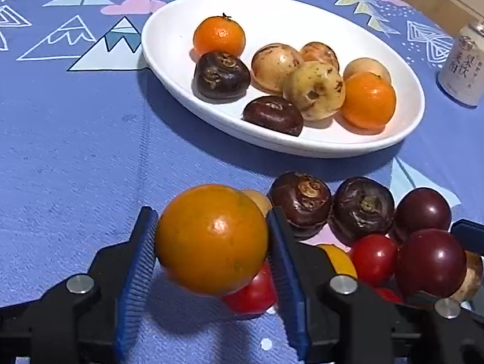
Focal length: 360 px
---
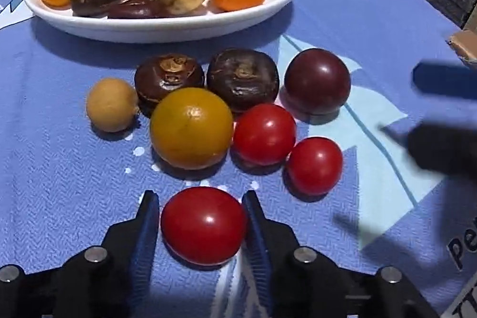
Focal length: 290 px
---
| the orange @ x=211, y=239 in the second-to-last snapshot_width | 4cm. |
